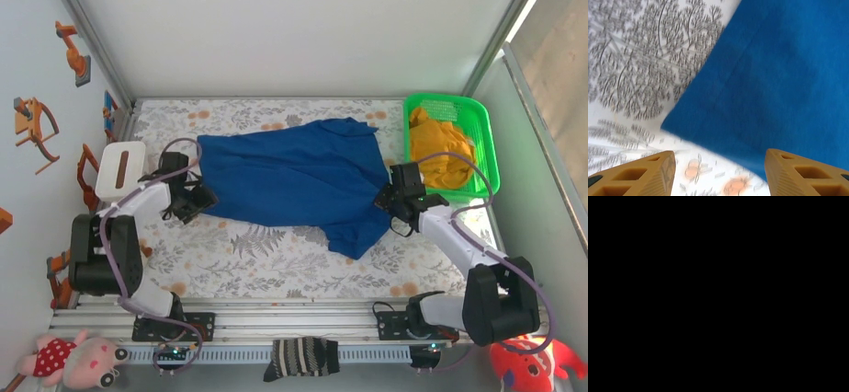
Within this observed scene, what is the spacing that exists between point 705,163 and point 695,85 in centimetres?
6.2

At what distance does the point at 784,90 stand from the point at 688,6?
89 mm

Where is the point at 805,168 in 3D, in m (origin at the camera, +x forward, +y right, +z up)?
(0.071, 0.040, -0.031)

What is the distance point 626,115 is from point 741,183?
111 mm

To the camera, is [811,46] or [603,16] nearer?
[603,16]

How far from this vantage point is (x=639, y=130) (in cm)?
10.4

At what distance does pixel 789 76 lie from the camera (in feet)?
0.397

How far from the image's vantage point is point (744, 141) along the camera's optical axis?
0.413 feet

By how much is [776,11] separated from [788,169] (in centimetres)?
9.5

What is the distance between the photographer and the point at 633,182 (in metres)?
0.060

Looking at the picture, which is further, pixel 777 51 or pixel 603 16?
pixel 777 51

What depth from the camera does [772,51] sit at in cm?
11.2

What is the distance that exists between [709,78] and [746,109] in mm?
36

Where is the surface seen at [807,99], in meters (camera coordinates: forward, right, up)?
(0.131, 0.074, -0.001)

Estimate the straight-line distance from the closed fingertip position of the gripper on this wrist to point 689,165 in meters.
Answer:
0.040

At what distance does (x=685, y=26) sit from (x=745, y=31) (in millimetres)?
38

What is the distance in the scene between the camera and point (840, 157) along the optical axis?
0.511 ft

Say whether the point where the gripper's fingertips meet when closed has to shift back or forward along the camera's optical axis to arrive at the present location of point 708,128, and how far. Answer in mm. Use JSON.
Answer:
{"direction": "forward", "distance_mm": 22}

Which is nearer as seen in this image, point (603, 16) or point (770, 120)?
point (603, 16)

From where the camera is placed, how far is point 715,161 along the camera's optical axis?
0.421ft

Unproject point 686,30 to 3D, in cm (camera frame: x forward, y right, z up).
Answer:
(9.5, -1.8, 4.0)

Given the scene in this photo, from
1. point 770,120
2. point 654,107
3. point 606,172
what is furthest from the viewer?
point 770,120

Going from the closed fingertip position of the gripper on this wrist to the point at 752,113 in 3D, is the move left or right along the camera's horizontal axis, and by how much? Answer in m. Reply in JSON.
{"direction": "right", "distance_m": 0.025}

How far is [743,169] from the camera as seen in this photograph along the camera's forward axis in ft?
0.457

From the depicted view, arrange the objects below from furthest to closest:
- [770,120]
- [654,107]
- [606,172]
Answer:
[770,120] → [654,107] → [606,172]

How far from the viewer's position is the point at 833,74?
0.131 meters

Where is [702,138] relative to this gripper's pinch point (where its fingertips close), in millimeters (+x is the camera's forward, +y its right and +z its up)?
(24, -12, 6)
